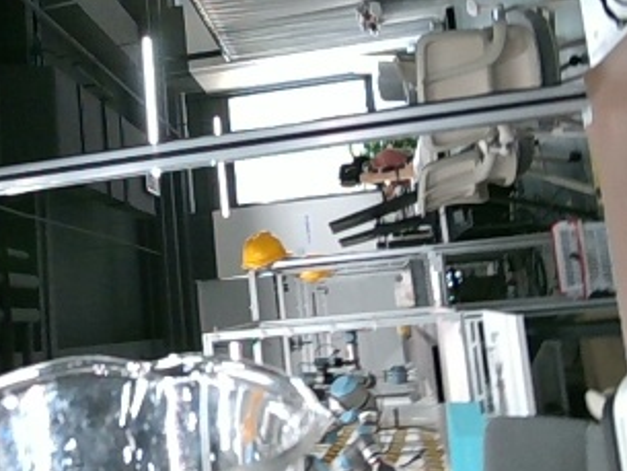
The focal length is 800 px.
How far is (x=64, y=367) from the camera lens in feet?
0.410

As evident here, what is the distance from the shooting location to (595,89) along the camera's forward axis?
1161 mm

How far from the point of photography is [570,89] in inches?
47.12

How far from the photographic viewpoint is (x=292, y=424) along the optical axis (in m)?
0.113

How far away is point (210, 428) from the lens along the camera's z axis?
128 mm

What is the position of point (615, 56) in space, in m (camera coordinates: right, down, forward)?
(0.382, -0.230, 1.055)

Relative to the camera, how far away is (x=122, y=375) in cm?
12.8

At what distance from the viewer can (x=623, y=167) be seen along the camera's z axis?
42.95 inches

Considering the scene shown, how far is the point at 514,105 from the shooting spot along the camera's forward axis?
3.929ft

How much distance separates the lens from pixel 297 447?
0.100 metres
